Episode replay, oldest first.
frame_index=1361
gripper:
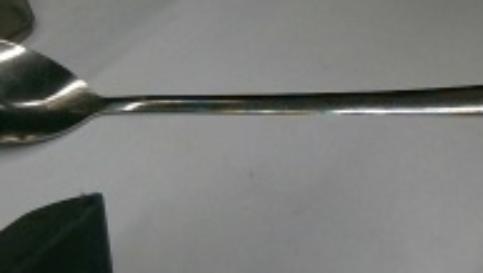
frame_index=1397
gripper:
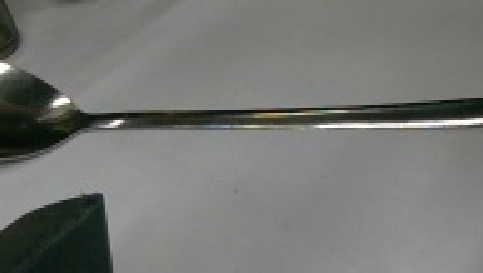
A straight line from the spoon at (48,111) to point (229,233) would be 7 cm long.
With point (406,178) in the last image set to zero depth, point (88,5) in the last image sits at 6 cm.
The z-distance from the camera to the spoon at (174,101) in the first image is 18 cm.
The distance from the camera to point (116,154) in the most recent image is 17 cm.
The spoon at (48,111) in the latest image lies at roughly 18 cm from the camera.
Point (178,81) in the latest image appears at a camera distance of 19 cm.
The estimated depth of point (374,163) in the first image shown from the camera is 16 cm.
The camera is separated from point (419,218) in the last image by 15 cm.
